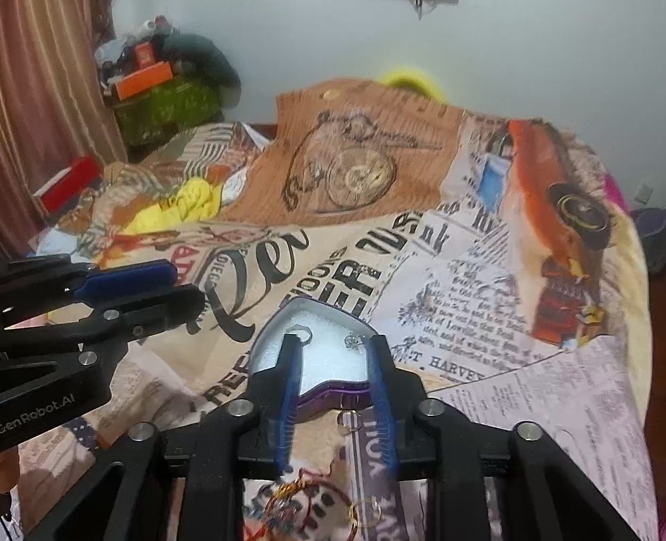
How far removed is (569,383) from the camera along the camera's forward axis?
21.5 centimetres

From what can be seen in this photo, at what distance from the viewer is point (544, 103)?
3.300 feet

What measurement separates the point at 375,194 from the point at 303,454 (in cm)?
43.3

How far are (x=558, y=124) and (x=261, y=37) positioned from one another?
1.42 meters

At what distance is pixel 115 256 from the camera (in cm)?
37.9

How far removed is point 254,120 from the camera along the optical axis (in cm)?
164.3

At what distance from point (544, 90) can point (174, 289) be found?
1447mm

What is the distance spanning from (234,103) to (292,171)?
1344 millimetres

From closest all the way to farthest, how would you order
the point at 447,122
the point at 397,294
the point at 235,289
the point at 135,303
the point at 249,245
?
the point at 135,303, the point at 397,294, the point at 235,289, the point at 249,245, the point at 447,122

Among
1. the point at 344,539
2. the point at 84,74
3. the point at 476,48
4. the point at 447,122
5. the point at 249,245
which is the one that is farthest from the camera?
the point at 84,74

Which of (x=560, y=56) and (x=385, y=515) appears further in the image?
(x=560, y=56)

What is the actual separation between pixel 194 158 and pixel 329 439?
103.5cm

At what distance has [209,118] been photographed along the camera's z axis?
5.185 feet

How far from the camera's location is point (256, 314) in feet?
0.99

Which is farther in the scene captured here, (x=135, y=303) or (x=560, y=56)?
(x=560, y=56)

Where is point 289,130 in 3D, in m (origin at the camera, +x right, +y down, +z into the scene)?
(-0.090, -0.287, 0.625)

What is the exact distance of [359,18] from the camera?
1069 mm

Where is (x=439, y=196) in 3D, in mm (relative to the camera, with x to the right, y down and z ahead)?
(155, -107, 449)

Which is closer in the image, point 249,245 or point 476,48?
point 249,245

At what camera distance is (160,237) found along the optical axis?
0.43 metres

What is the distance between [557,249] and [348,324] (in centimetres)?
40.9

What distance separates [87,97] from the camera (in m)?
1.20

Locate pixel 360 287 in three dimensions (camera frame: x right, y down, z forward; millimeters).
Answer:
(26, 16, 309)
